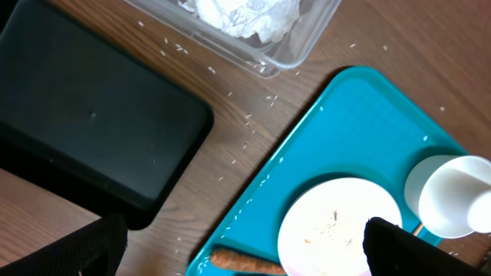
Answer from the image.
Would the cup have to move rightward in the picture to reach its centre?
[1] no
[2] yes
[1]
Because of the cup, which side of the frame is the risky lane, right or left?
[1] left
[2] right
[2]
